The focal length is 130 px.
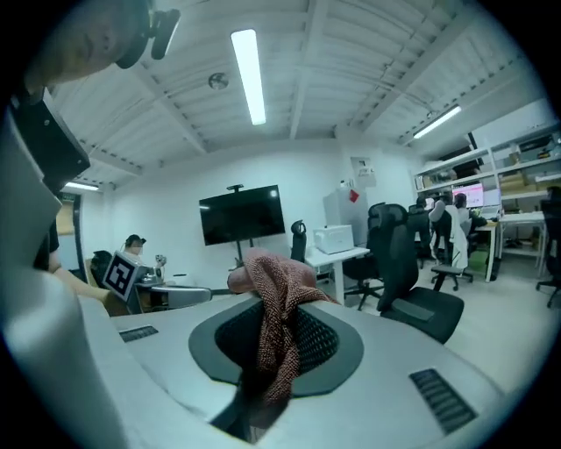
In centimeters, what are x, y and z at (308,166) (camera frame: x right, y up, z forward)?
(75.2, 145.4, 303.0)

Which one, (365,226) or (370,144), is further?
(370,144)

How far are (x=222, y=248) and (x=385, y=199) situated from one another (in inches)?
171.64

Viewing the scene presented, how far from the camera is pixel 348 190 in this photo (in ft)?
7.517

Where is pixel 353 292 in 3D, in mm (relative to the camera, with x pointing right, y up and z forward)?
(1253, -1105, 1854)

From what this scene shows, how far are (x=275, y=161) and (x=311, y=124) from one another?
4.631 ft

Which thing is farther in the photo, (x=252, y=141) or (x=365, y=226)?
(x=252, y=141)

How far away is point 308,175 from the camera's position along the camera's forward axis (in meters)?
3.016

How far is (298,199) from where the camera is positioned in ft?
9.756

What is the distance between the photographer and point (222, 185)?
2904 mm

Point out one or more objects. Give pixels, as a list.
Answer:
- cloth (276,302)

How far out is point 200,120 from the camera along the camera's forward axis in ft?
6.857

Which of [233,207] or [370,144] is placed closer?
[233,207]

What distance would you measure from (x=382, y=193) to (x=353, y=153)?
1340mm

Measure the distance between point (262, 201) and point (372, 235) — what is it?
183.5 centimetres

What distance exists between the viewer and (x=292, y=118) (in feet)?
7.993

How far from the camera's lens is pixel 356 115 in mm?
2464

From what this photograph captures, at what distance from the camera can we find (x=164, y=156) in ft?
8.979
